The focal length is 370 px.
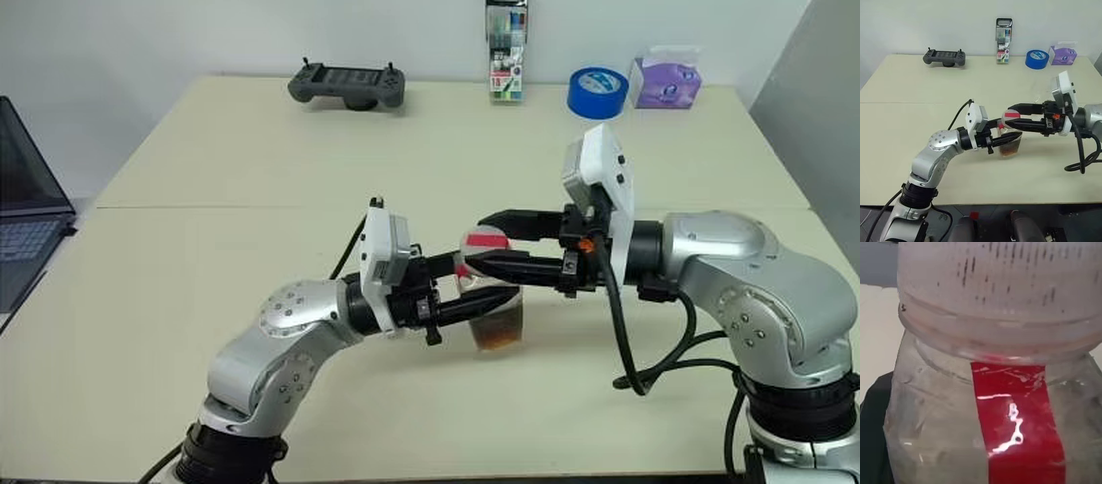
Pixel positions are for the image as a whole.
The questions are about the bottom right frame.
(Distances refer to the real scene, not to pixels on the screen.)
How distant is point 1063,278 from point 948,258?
1.8cm

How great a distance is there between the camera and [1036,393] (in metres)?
0.06

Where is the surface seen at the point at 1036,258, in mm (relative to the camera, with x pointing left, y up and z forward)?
(-8, 16, 54)

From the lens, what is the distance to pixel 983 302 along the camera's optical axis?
0.183 ft

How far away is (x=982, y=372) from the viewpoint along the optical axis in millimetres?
61

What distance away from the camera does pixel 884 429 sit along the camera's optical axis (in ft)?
0.21

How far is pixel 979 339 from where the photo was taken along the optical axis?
5.8 centimetres

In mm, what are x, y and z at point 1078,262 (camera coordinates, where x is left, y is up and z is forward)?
(-15, 15, 56)

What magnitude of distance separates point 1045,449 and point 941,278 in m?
0.03

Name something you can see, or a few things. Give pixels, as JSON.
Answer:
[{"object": "red label strip", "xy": [1015, 473]}]

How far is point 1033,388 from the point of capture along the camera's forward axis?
2.41 inches

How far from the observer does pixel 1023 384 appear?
61 millimetres

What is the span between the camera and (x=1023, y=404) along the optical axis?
6.0 centimetres
